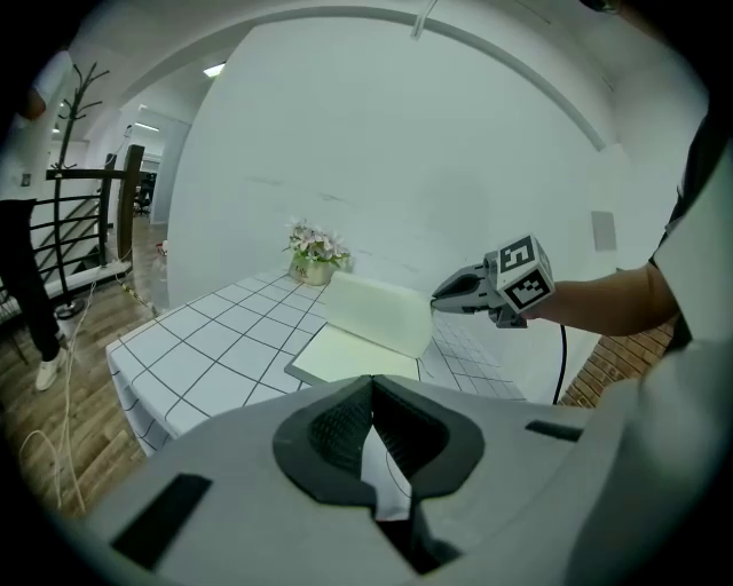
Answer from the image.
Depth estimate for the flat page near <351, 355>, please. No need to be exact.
It's 302 millimetres away.
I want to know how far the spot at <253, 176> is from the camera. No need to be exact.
I'd say 580 millimetres.
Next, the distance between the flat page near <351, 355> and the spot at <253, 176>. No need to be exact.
Approximately 808 millimetres.
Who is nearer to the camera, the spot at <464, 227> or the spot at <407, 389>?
The spot at <407, 389> is closest.
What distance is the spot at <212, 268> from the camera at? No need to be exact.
699 millimetres.
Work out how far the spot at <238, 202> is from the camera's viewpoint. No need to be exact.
610 millimetres from the camera.
